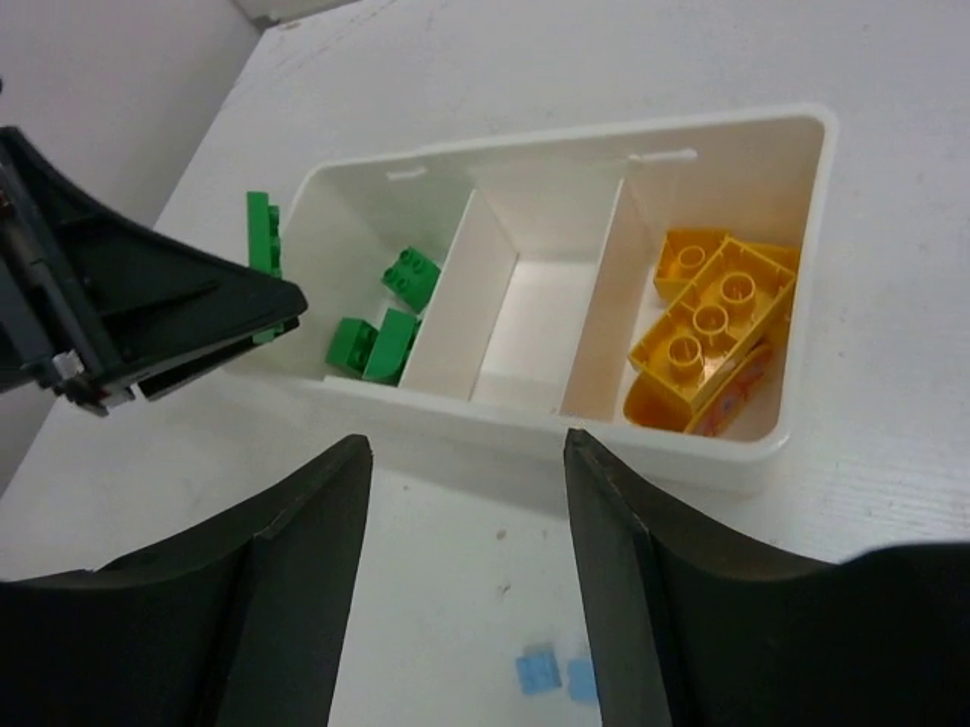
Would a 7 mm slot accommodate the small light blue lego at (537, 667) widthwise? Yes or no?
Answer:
No
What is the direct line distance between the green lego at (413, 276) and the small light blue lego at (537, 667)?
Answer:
roughly 241 mm
